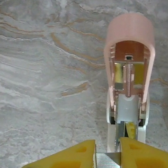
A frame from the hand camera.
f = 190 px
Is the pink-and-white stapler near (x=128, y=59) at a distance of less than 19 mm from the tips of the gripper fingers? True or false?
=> False.
